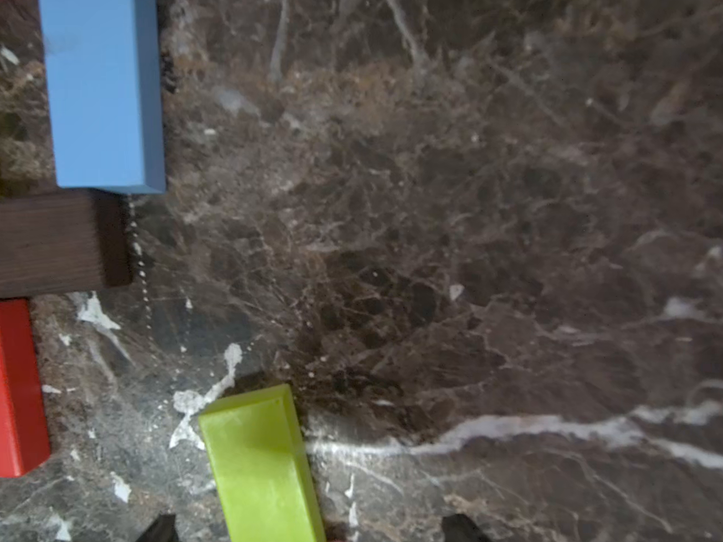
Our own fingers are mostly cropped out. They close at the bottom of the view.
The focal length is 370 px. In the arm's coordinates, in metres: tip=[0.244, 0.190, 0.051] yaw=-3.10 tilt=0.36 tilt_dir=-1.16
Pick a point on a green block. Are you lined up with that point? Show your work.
Green block: pixel (261, 481)
Where the gripper would land: (326, 458)
Offset right in the picture ~ -0.020 m
Offset up in the picture ~ -0.001 m
Picture right, in the arm's axes = (cos(yaw), sin(yaw)) = (cos(-3.10), sin(-3.10)) = (-0.999, -0.042)
Picture up, in the arm's axes = (-sin(yaw), cos(yaw)) = (0.042, -0.999)
Move = offset right * picture right + offset up * picture up = -0.020 * (-0.999, -0.042) + (-0.001) * (0.042, -0.999) = (0.020, 0.002) m
New position = tip + move = (0.244, 0.190) + (0.020, 0.002) = (0.264, 0.192) m
Length of the move = sqrt(0.020**2 + 0.002**2) = 0.02010 m
Lined up (within 0.02 m)? 0.02010 >= 0.02, so no
